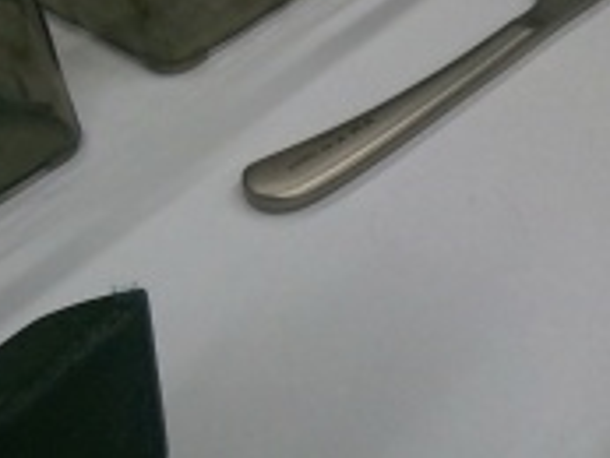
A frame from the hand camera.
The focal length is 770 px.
Along the camera's viewing axis, the spot at pixel (x=361, y=47) is 245 millimeters out.
From the camera, the spot at pixel (x=266, y=195) is more distant than the spot at pixel (x=135, y=396) by 120 millimeters.
Out of the spot at pixel (x=590, y=33) and the spot at pixel (x=371, y=167), closest to the camera is the spot at pixel (x=371, y=167).
The silver knife at (x=477, y=58) and the spot at pixel (x=135, y=396) are 182 millimeters apart.
The estimated distance from the spot at pixel (x=139, y=153) to the spot at pixel (x=590, y=33) is 147 millimeters.
In camera coordinates, the silver knife at (x=477, y=58) has a depth of 232 millimeters.
